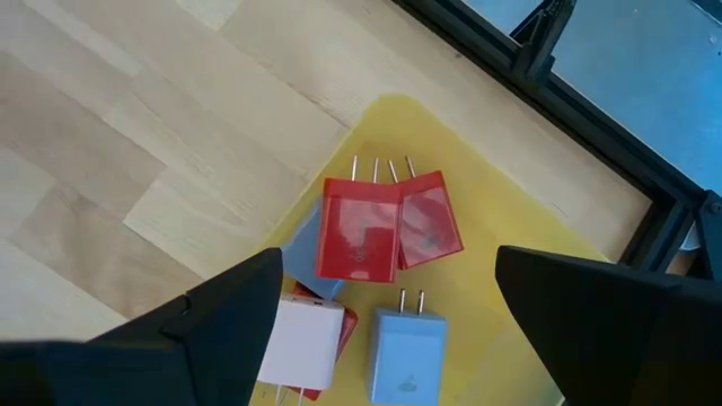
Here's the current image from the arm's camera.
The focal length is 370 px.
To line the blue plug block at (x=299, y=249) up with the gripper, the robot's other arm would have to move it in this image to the right.
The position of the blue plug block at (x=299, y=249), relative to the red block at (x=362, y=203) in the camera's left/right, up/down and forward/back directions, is 1.5 inches left, 1.1 inches down and 0.8 inches forward.
